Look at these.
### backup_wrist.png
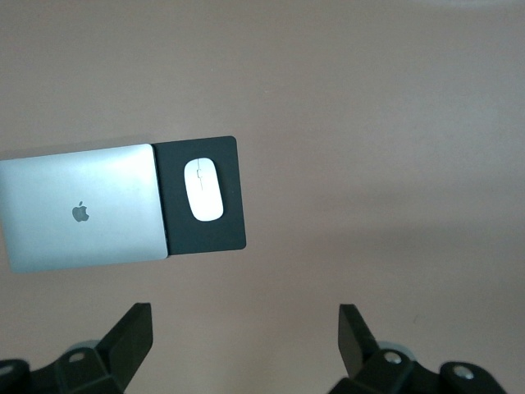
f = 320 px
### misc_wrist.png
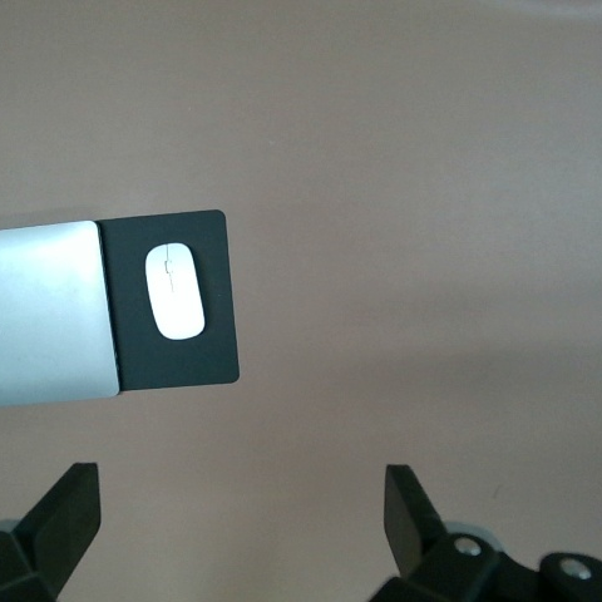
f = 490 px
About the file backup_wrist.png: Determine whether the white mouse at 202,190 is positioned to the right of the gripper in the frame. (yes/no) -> no
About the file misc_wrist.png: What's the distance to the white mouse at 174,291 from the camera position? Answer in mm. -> 569 millimetres
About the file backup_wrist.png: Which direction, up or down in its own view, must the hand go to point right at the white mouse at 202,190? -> up
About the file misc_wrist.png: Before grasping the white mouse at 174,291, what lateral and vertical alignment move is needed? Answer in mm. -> 104 millimetres left and 44 millimetres up
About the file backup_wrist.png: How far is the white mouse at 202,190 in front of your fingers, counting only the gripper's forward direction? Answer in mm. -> 409 millimetres
